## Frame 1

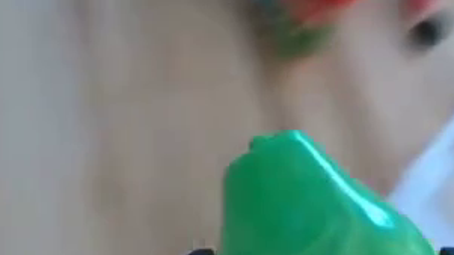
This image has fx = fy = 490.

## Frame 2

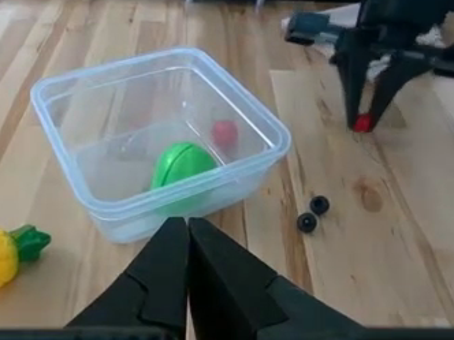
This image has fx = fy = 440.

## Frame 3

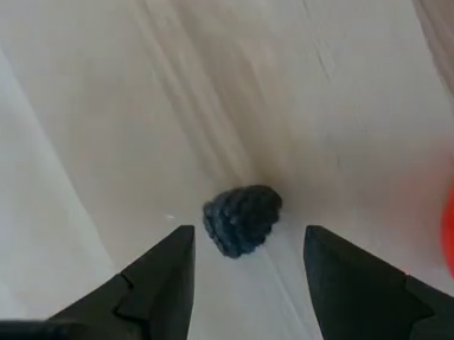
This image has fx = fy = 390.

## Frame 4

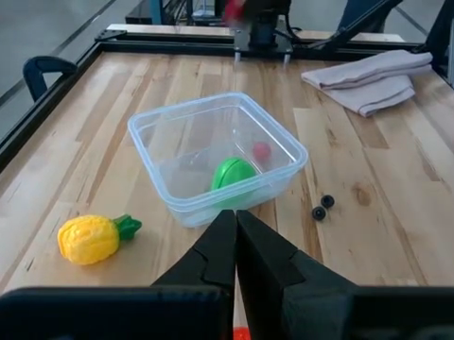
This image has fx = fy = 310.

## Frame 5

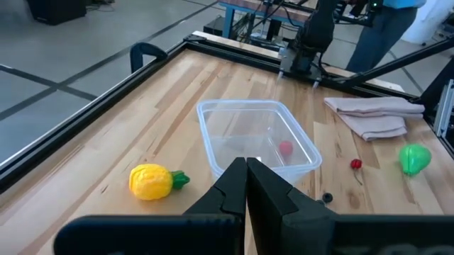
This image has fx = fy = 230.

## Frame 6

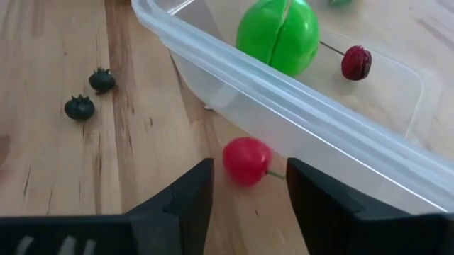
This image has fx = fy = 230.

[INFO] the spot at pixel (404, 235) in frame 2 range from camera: 0.38 metres.
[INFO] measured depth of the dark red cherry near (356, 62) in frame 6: 0.16 metres.
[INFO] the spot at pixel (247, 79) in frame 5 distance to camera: 0.64 metres.
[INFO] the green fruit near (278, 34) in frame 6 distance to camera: 0.13 metres.
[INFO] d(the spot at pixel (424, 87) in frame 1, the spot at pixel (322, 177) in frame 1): 0.31 metres.
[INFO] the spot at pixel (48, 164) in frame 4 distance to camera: 0.41 metres.
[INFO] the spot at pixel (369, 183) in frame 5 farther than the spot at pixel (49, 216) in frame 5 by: 0.13 metres.
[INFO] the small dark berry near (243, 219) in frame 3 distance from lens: 0.13 metres.
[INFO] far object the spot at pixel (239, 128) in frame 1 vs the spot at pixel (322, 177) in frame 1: The spot at pixel (239, 128) in frame 1.
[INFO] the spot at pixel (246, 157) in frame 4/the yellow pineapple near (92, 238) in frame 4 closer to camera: The yellow pineapple near (92, 238) in frame 4.
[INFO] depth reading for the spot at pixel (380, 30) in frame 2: 0.41 metres.
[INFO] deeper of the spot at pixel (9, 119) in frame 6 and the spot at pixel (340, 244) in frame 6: The spot at pixel (9, 119) in frame 6.
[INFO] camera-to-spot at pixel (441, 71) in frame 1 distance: 0.39 metres.
